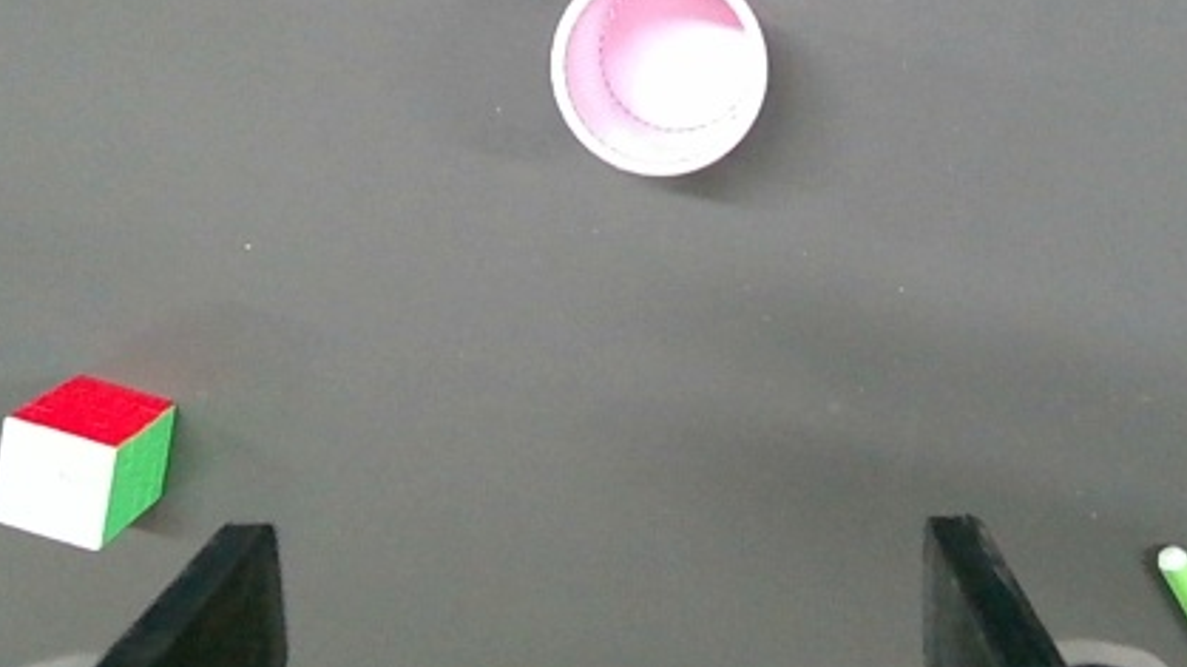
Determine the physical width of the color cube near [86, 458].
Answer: 8.8 centimeters
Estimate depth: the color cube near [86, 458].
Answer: 55.6 centimeters
